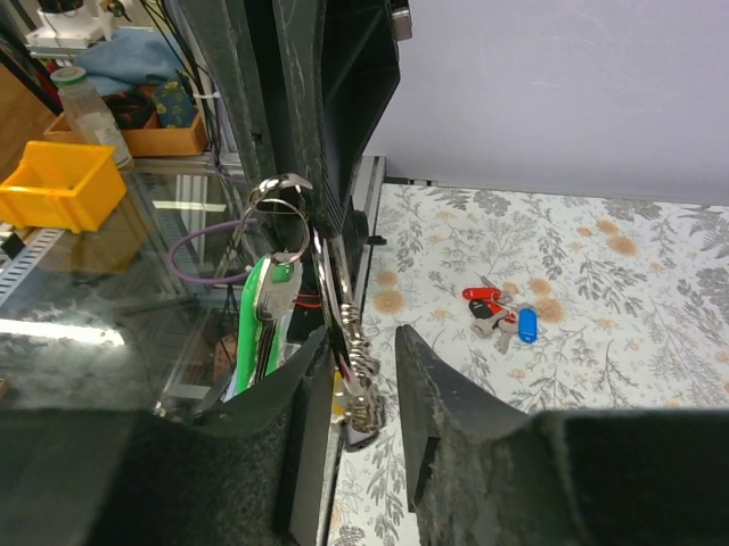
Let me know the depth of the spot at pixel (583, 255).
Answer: roughly 24.6 inches
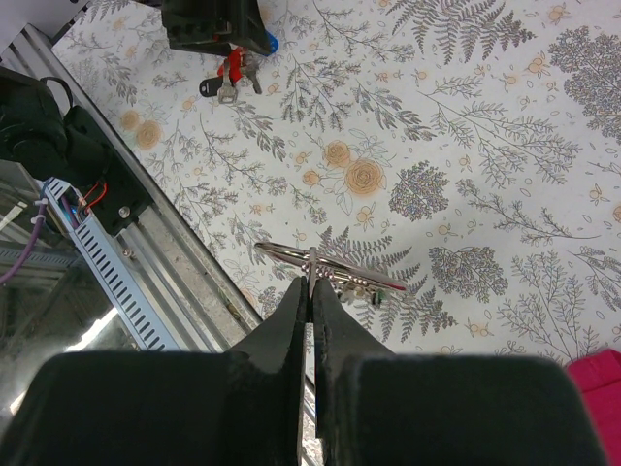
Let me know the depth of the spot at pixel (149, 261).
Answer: roughly 17.9 inches
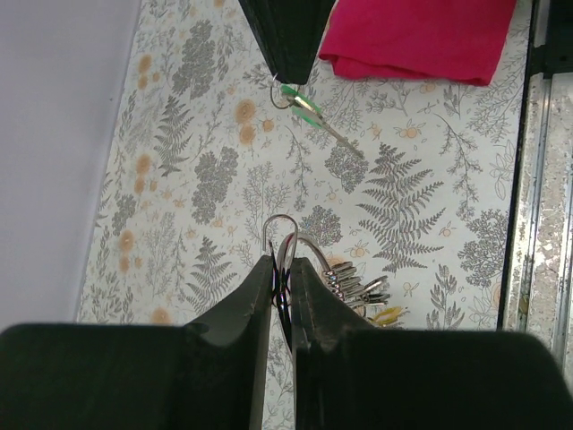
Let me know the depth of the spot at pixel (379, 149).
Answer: roughly 16.9 inches
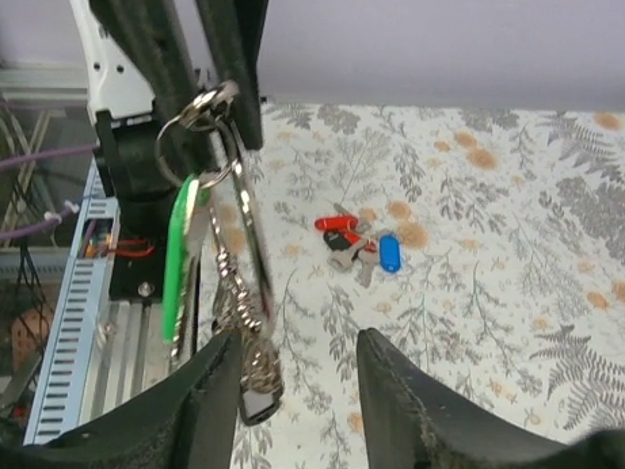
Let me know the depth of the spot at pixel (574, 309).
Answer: roughly 21.8 inches
